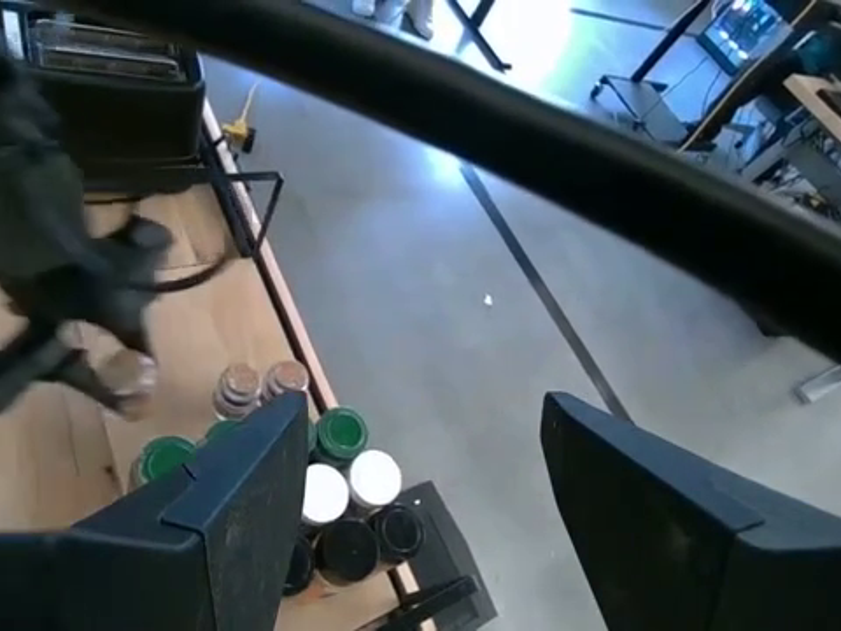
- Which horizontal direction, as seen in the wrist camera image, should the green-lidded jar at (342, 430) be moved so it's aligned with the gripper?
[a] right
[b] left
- [a] right
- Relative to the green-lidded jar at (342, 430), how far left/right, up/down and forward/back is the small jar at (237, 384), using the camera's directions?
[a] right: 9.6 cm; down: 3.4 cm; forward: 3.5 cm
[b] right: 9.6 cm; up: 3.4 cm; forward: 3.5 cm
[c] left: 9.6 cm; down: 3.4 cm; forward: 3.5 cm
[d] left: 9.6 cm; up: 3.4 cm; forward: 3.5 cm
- [d] left: 9.6 cm; up: 3.4 cm; forward: 3.5 cm
